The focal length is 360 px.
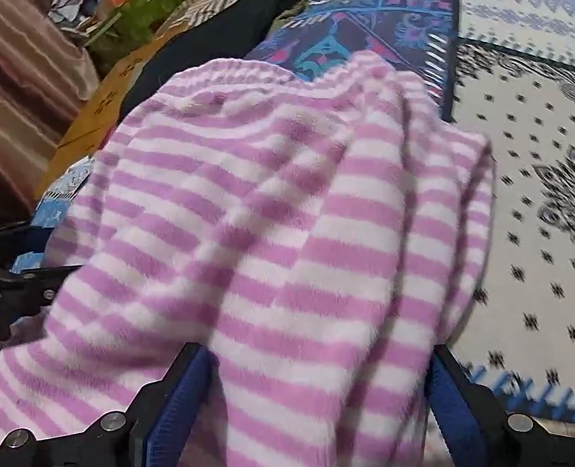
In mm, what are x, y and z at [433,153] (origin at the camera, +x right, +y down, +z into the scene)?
(59, -34, 136)

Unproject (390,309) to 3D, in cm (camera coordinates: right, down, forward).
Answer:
(3.0, 2.2, 10.0)

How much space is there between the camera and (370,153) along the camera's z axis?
0.382 feet

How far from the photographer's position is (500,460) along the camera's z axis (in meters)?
0.055

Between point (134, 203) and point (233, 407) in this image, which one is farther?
point (134, 203)

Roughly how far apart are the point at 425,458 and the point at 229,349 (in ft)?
0.243

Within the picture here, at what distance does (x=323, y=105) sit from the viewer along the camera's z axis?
14.6 centimetres

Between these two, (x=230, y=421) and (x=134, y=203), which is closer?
(x=230, y=421)

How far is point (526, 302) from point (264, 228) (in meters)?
0.108

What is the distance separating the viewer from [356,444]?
8.3 centimetres

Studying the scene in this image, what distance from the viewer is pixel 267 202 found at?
0.123m

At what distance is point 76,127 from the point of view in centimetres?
81.2

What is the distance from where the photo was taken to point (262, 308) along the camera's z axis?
0.109 meters

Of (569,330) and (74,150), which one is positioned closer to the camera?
(569,330)

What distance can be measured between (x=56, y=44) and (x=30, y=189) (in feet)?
2.484

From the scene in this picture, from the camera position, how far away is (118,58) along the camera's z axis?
1506mm

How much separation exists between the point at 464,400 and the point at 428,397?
22mm

